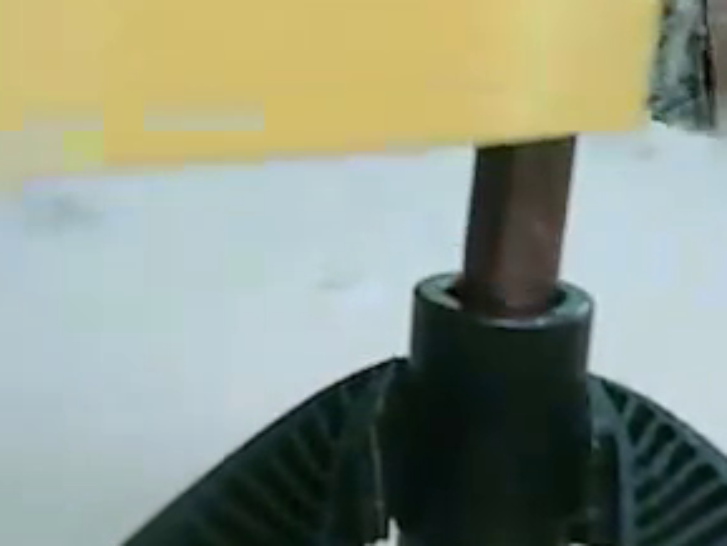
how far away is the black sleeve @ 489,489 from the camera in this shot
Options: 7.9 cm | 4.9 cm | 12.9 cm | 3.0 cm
12.9 cm

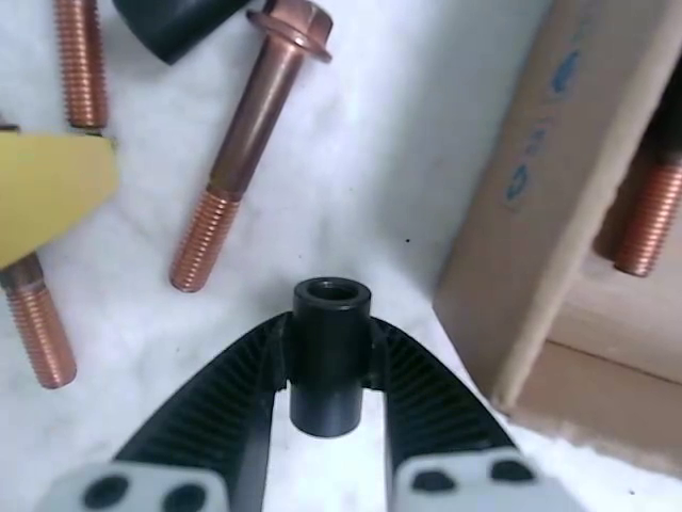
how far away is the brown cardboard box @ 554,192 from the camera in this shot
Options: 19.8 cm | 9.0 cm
9.0 cm

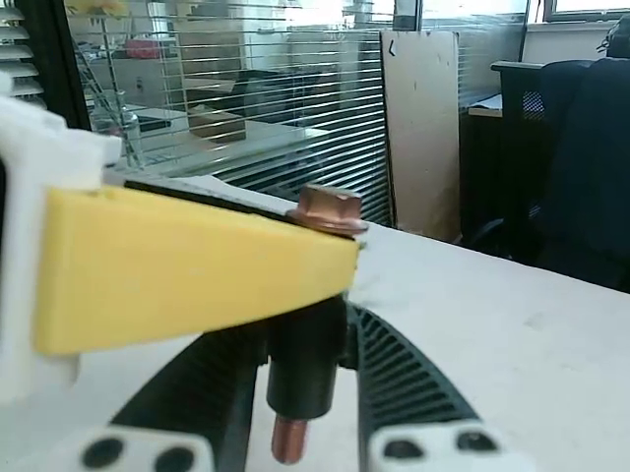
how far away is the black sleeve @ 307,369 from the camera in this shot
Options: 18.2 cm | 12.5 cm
12.5 cm

